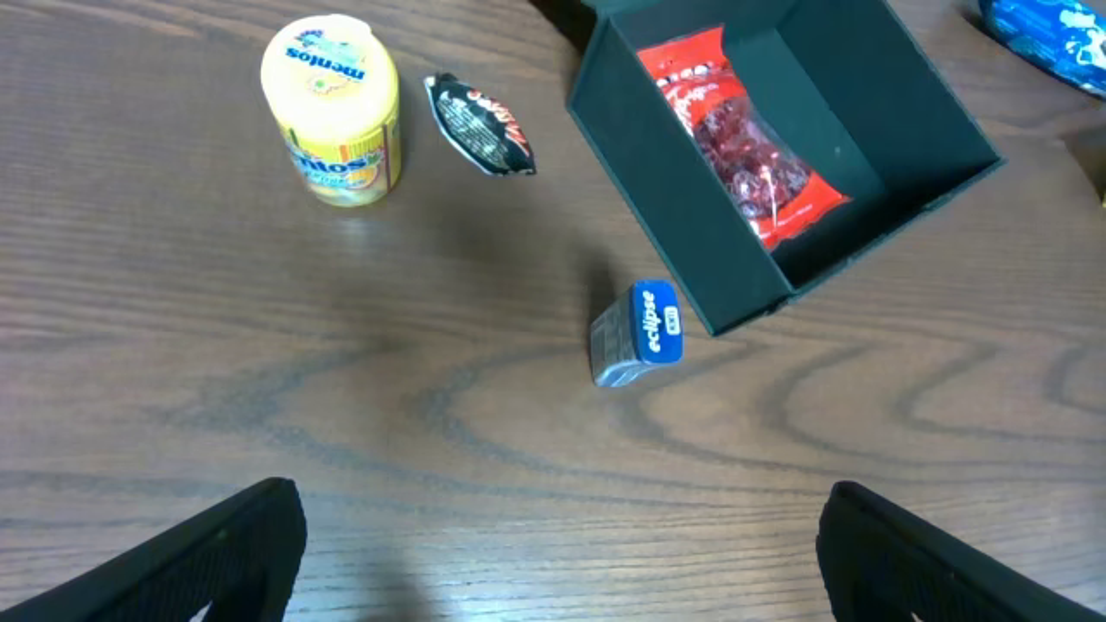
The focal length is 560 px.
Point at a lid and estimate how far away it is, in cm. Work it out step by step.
Pixel: (329, 69)
Opposite edges: (269, 106), (384, 49)
Span in the image = sqrt((384 - 269)^2 + (106 - 49)^2) = 128 px
Actual span ≈ 5.5 cm
Depth = focal length * actual span / span in the image = 560 * 5.5 / 128 = 24.1 cm
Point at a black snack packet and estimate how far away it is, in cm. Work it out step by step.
Pixel: (477, 123)
Opposite edges: (426, 81), (535, 174)
Span in the image = sqrt((535 - 426)^2 + (174 - 81)^2) = 143 px
Actual span ≈ 8.5 cm
Depth = focal length * actual span / span in the image = 560 * 8.5 / 143 = 33.3 cm
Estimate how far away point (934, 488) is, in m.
0.36
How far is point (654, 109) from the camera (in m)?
0.30
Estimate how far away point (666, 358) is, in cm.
25.5
